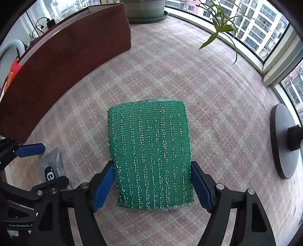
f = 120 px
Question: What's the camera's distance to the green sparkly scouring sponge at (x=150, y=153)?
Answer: approx. 4.0 inches

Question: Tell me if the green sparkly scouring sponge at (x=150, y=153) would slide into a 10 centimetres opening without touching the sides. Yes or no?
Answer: yes

